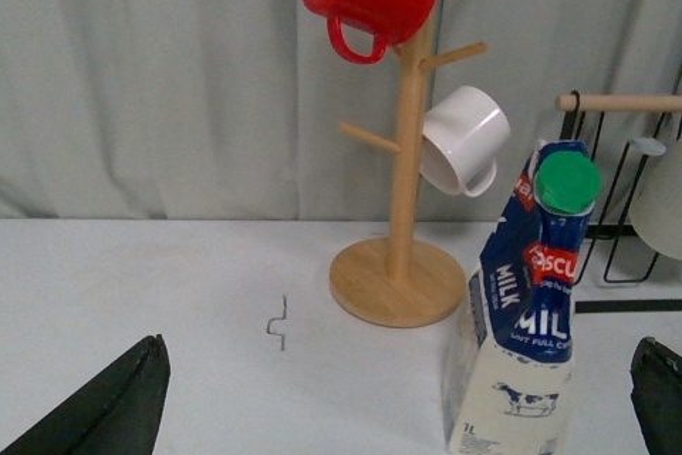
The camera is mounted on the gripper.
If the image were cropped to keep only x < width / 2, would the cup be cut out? yes
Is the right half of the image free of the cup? no
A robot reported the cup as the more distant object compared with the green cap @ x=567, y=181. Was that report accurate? yes
